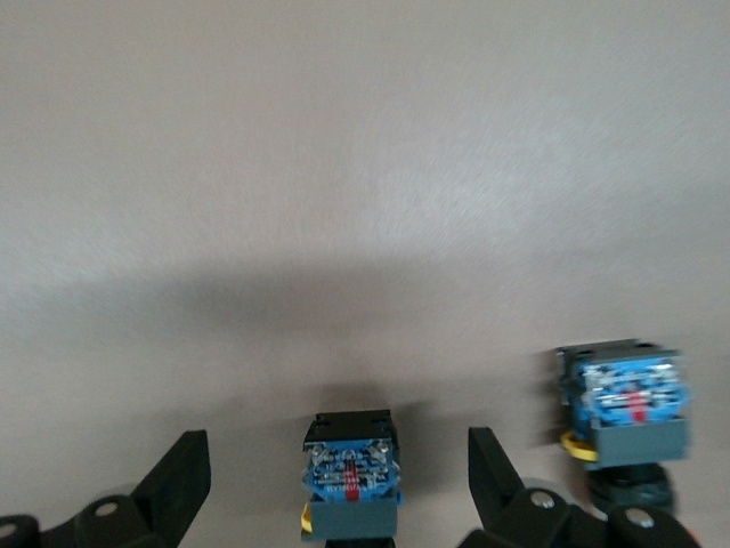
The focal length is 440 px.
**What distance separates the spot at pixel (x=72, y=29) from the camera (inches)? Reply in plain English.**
Estimated at 7.1 inches.

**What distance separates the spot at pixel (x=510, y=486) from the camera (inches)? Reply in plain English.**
Estimated at 4.5 inches.

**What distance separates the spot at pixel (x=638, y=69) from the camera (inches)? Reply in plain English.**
Estimated at 6.8 inches.

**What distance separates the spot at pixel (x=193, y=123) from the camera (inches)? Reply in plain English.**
Estimated at 7.1 inches.

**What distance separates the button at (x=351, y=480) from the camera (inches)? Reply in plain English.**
Estimated at 6.2 inches.

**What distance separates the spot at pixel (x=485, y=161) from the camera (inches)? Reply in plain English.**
Estimated at 7.0 inches.

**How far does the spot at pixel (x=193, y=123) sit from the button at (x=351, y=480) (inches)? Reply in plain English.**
I get 6.0 inches.

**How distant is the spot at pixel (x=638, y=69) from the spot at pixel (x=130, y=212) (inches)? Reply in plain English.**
That's roughly 8.4 inches.

